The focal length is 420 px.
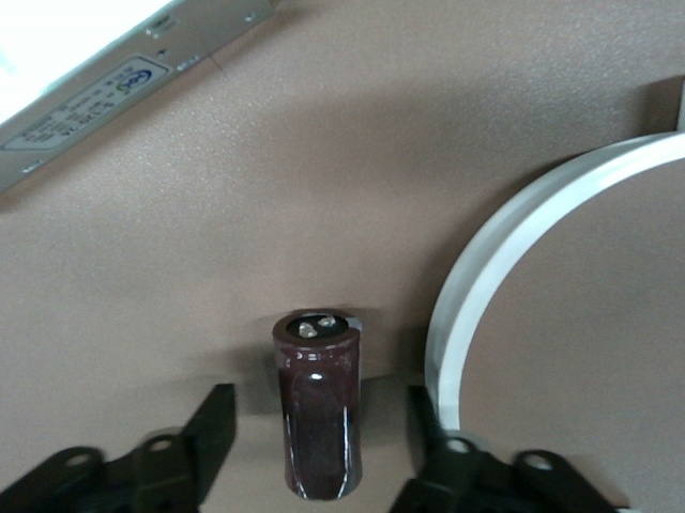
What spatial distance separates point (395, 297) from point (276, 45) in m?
0.093

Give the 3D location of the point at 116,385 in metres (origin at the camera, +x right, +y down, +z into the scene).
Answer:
(-0.090, 0.049, 0.162)

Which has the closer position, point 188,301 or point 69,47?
point 69,47

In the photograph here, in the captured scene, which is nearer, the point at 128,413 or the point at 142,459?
the point at 142,459

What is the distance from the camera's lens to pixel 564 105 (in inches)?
5.26

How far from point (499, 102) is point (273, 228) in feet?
0.281

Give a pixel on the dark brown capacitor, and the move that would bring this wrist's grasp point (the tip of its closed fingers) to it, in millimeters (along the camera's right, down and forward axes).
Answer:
[318, 410], offset (2, -15, -33)

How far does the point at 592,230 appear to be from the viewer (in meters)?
0.144

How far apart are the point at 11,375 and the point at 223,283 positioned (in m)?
0.094

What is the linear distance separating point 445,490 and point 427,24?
129 millimetres

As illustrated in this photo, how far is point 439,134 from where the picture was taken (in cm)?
13.6

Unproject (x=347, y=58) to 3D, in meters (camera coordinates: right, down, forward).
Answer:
(0.000, -0.064, 0.130)

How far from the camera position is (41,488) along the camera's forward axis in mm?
94

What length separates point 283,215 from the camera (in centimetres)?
14.4

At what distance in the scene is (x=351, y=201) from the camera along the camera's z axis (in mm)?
142

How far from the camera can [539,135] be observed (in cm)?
13.6

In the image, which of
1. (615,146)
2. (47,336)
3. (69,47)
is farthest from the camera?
(47,336)

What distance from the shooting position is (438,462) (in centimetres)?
10.6
